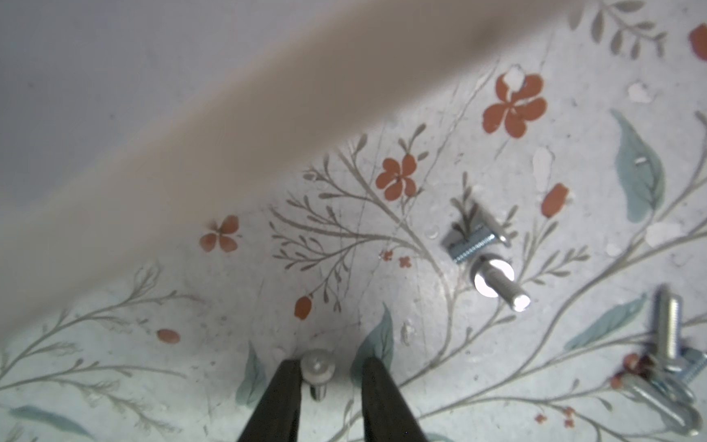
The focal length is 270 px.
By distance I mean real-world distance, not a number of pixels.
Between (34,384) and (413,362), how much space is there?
143 millimetres

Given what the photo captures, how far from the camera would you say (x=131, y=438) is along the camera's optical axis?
104 mm

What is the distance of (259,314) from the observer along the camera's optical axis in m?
0.091

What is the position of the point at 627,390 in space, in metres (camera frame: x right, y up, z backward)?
(0.094, -0.054, -0.100)

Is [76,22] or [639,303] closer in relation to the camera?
[76,22]

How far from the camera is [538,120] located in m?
0.079

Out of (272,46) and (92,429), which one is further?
(92,429)

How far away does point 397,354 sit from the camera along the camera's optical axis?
0.095m

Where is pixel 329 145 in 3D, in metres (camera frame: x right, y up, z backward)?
(-0.008, 0.021, -0.080)

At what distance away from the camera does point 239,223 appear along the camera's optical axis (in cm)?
8.4

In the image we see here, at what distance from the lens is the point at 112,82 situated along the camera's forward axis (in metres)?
0.075

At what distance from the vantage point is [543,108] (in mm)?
78

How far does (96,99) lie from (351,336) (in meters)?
0.104

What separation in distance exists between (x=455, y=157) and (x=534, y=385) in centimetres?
8.0

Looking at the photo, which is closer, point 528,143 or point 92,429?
point 528,143

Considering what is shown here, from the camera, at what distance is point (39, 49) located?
7.0cm

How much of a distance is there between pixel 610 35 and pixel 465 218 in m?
0.056

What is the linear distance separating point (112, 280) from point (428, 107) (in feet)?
0.374

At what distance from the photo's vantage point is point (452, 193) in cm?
8.4

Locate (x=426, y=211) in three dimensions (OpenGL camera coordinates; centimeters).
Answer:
(2.2, 0.3, -8.5)

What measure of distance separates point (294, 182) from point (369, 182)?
0.074 ft
